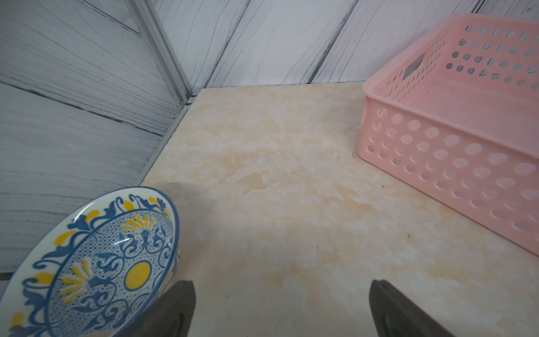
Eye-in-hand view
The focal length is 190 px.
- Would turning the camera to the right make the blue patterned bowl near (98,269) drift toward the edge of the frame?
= yes
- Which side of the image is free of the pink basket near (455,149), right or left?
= left
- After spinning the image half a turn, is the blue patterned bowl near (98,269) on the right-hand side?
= yes
